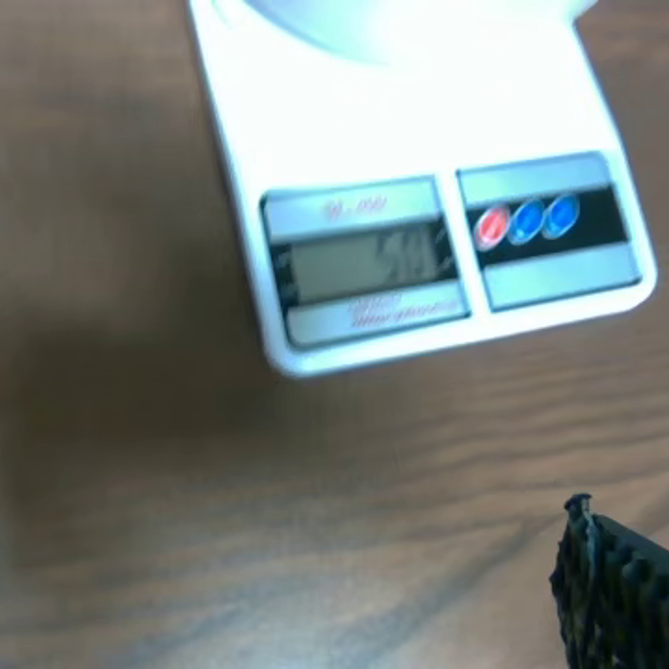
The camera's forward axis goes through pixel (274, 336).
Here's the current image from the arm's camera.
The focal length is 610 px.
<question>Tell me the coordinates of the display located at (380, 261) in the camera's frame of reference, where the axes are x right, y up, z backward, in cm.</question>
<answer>[3.6, 2.6, -21.0]</answer>
